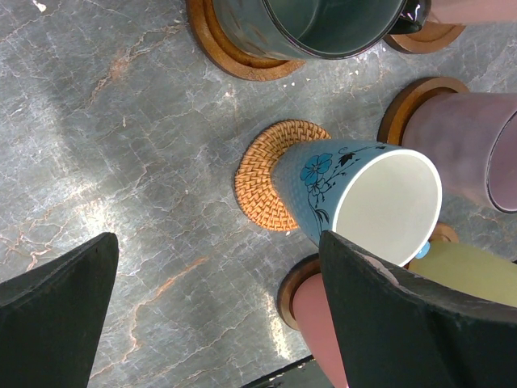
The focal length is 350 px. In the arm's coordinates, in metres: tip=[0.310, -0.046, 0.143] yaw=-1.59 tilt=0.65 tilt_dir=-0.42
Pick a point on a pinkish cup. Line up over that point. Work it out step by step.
Pinkish cup: pixel (309, 302)
Spot straight below the gripper: (169, 171)
Error right in the picture: about 0.117 m
Error up in the picture: about -0.125 m
Picture right, in the arm's axes = (cos(yaw), sin(yaw)) = (cos(-1.59), sin(-1.59)) = (-0.019, -1.000)
Picture up, in the arm's axes = (-sin(yaw), cos(yaw)) = (1.000, -0.019)
Move = error right * picture right + error up * picture up = 0.117 * (-0.019, -1.000) + (-0.125) * (1.000, -0.019) = (-0.127, -0.115) m
Goal = tip + move = (0.310, -0.046) + (-0.127, -0.115) = (0.183, -0.161) m
Length of the move = sqrt((-0.127)^2 + (-0.115)^2) = 0.171 m
Already lined up (within 0.02 m)? 0.171 >= 0.02, so no
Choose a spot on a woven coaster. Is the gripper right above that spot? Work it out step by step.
Woven coaster: pixel (262, 205)
Spot straight below the gripper: (169, 171)
Error right in the picture: about 0.079 m
Error up in the picture: about -0.034 m
Picture right, in the arm's axes = (cos(yaw), sin(yaw)) = (cos(-1.59), sin(-1.59)) = (-0.019, -1.000)
Picture up, in the arm's axes = (-sin(yaw), cos(yaw)) = (1.000, -0.019)
Move = error right * picture right + error up * picture up = 0.079 * (-0.019, -1.000) + (-0.034) * (1.000, -0.019) = (-0.036, -0.078) m
Goal = tip + move = (0.310, -0.046) + (-0.036, -0.078) = (0.274, -0.124) m
Length of the move = sqrt((-0.036)^2 + (-0.078)^2) = 0.086 m
Lined up (within 0.02 m)? 0.086 >= 0.02, so no
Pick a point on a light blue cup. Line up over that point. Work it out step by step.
Light blue cup: pixel (388, 194)
Spot straight below the gripper: (169, 171)
Error right in the picture: about 0.133 m
Error up in the picture: about -0.006 m
Picture right, in the arm's axes = (cos(yaw), sin(yaw)) = (cos(-1.59), sin(-1.59)) = (-0.019, -1.000)
Picture up, in the arm's axes = (-sin(yaw), cos(yaw)) = (1.000, -0.019)
Move = error right * picture right + error up * picture up = 0.133 * (-0.019, -1.000) + (-0.006) * (1.000, -0.019) = (-0.009, -0.133) m
Goal = tip + move = (0.310, -0.046) + (-0.009, -0.133) = (0.301, -0.179) m
Length of the move = sqrt((-0.009)^2 + (-0.133)^2) = 0.133 m
Already lined up (within 0.02 m)? 0.133 >= 0.02, so no
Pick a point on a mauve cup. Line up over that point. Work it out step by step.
Mauve cup: pixel (485, 133)
Spot straight below the gripper: (169, 171)
Error right in the picture: about 0.213 m
Error up in the picture: about 0.030 m
Picture right, in the arm's axes = (cos(yaw), sin(yaw)) = (cos(-1.59), sin(-1.59)) = (-0.019, -1.000)
Picture up, in the arm's axes = (-sin(yaw), cos(yaw)) = (1.000, -0.019)
Move = error right * picture right + error up * picture up = 0.213 * (-0.019, -1.000) + 0.030 * (1.000, -0.019) = (0.026, -0.214) m
Goal = tip + move = (0.310, -0.046) + (0.026, -0.214) = (0.336, -0.260) m
Length of the move = sqrt(0.026^2 + (-0.214)^2) = 0.216 m
Already lined up (within 0.02 m)? 0.216 >= 0.02, so no
